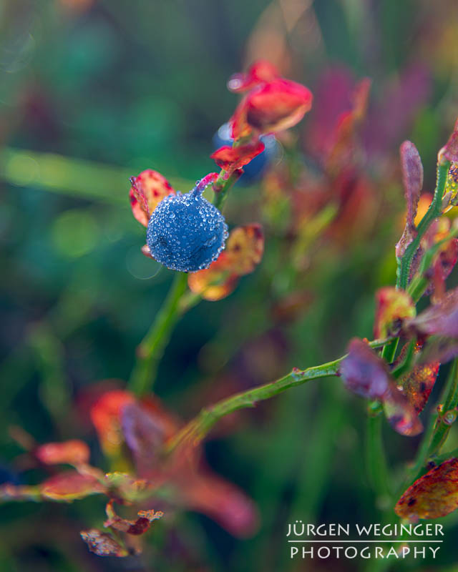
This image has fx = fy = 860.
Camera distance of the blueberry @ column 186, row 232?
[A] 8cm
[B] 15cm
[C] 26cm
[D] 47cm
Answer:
A
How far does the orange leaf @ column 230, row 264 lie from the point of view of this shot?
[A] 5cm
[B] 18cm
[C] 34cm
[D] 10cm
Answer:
D
